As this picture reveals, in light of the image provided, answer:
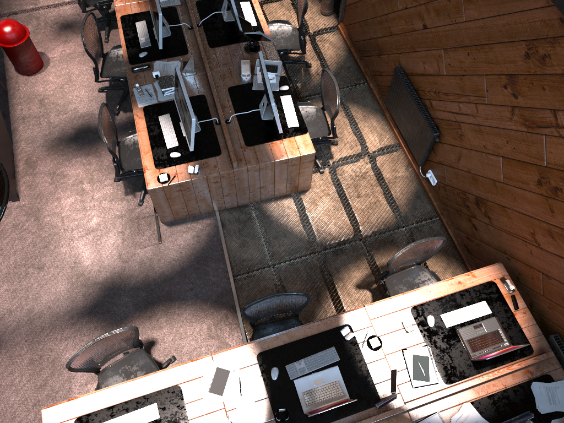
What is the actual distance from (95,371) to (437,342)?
289cm

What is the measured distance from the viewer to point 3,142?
221 inches

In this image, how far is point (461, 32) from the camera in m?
4.34

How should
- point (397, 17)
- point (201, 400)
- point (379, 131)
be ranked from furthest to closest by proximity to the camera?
point (379, 131) → point (397, 17) → point (201, 400)

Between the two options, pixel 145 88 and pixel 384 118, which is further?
pixel 384 118

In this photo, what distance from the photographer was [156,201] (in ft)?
16.5

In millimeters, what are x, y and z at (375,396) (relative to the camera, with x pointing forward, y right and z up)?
(3912, 752, -1480)

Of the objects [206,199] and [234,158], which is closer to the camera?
[234,158]

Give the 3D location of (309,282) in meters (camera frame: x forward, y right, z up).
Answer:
(5.14, 0.29, -0.75)

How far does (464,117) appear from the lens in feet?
15.3

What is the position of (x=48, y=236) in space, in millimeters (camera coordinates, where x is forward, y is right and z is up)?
(5332, -2553, -268)

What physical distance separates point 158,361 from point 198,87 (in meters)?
2.93

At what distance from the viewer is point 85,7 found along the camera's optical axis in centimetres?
636

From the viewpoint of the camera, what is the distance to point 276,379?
396 cm

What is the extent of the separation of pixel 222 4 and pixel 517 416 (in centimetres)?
540

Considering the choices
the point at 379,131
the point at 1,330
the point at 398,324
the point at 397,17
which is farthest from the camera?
the point at 379,131

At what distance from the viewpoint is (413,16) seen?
16.5ft

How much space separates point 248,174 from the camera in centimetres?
506

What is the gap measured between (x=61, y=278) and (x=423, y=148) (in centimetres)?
413

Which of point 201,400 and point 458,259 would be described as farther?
point 458,259

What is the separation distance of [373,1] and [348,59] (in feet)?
3.24

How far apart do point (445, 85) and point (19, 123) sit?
503 cm

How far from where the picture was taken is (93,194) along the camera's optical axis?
5.60 metres
